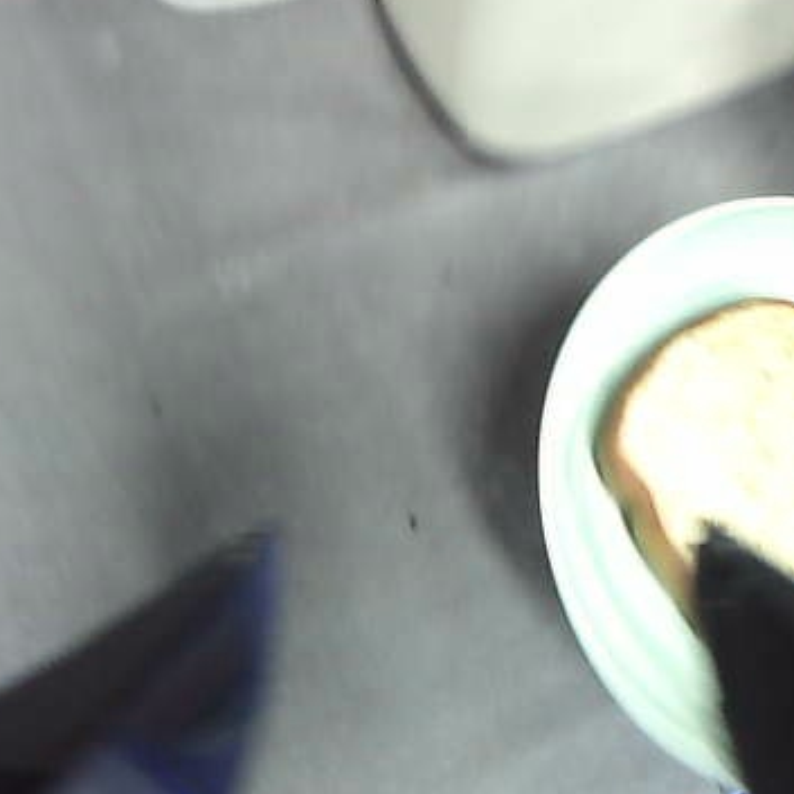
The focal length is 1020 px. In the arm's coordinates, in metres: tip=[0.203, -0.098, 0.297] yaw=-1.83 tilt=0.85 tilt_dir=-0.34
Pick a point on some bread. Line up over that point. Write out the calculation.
Bread: at (761, 430)
Going straight down, the gripper lands at: (420, 779)
Error right in the image ≈ 0.108 m
Error up in the image ≈ 0.098 m
Image right, in the arm's axes = (cos(yaw), sin(yaw)) = (cos(-1.83), sin(-1.83)) = (-0.256, -0.967)
Image up, in the arm's axes = (-sin(yaw), cos(yaw)) = (0.967, -0.256)
Move = error right * image right + error up * image up = 0.108 * (-0.256, -0.967) + 0.098 * (0.967, -0.256) = (0.067, -0.130) m
Target = tip + move = (0.203, -0.098) + (0.067, -0.130) = (0.270, -0.228) m
Distance to move = sqrt(0.067^2 + (-0.130)^2) = 0.146 m
Already lined up (within 0.02 m)? 0.146 >= 0.02, so no
